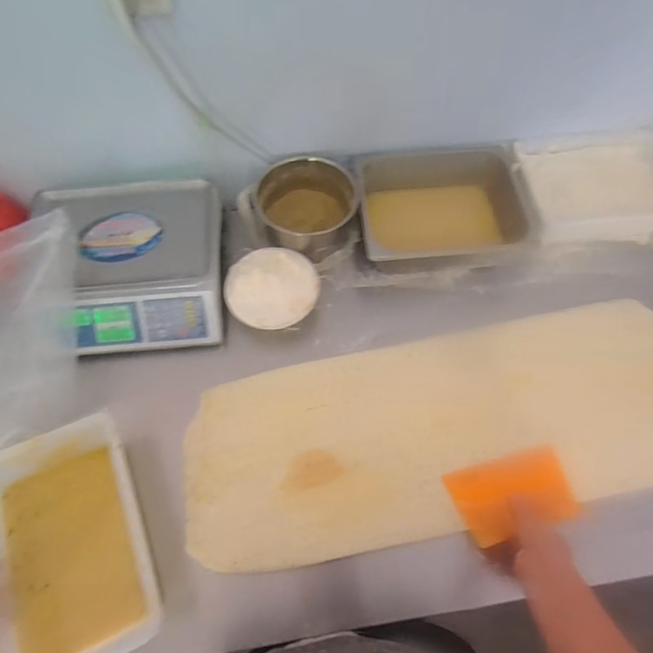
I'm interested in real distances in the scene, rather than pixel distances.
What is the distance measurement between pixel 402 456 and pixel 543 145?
764 millimetres

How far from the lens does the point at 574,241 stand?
93.0 centimetres

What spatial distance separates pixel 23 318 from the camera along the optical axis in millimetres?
708

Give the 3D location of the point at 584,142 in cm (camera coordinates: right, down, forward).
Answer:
(56.8, -40.6, 93.8)

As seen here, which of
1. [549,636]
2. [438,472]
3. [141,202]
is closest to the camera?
[549,636]

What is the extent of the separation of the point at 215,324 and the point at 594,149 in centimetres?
88.8

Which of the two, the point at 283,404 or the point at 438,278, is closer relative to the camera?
the point at 283,404

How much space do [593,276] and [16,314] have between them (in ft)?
3.617

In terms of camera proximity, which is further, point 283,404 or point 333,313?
point 333,313

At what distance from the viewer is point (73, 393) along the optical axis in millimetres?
747

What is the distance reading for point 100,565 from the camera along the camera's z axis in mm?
672

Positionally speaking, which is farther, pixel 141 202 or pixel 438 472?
pixel 141 202

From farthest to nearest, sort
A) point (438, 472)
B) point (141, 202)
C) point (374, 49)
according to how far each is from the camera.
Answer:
1. point (374, 49)
2. point (141, 202)
3. point (438, 472)

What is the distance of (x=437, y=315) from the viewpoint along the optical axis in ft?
2.811

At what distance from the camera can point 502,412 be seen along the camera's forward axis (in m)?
0.744

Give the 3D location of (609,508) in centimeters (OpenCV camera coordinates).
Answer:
(47.8, 30.8, 72.0)

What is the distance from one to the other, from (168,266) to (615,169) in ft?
3.133

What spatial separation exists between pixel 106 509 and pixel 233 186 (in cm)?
65.9

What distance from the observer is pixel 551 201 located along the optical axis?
94.4cm

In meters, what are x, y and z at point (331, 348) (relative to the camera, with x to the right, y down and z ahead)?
(0.009, 0.043, 0.839)

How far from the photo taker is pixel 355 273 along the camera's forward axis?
887mm

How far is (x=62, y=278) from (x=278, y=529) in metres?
0.548

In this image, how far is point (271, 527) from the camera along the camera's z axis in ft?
2.204
